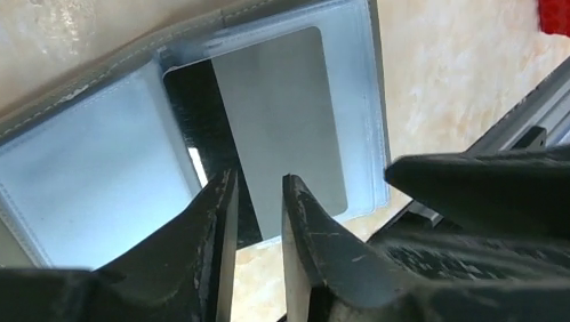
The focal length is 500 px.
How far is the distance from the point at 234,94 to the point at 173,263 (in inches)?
3.65

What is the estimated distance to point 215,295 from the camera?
0.11 meters

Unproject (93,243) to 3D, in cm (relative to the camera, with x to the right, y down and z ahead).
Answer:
(-6.3, 2.7, 15.9)

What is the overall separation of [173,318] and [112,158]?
9.7 cm

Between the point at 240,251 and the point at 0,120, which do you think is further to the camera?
the point at 240,251

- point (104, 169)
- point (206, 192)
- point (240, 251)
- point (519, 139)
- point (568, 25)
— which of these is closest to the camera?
point (206, 192)

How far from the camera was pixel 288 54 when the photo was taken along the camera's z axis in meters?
0.16

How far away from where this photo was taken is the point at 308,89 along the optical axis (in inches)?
6.79

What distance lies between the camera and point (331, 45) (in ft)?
0.55

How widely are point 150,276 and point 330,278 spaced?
0.088ft

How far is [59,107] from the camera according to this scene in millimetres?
139

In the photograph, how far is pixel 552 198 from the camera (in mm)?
154

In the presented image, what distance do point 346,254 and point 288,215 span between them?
0.097 feet

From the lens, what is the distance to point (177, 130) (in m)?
0.16

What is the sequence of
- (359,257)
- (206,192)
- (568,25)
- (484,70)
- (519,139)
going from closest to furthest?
(359,257) → (206,192) → (484,70) → (568,25) → (519,139)

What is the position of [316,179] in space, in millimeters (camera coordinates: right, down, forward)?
(12, 7, 191)

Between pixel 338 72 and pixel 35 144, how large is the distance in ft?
0.33

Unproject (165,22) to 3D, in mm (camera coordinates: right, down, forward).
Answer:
(-40, -46, 159)

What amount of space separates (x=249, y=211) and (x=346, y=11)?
0.08 meters

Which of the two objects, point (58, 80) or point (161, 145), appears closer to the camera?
point (58, 80)

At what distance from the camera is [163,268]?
0.08 meters

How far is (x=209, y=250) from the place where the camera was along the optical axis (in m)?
0.10

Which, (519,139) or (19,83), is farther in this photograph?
(519,139)
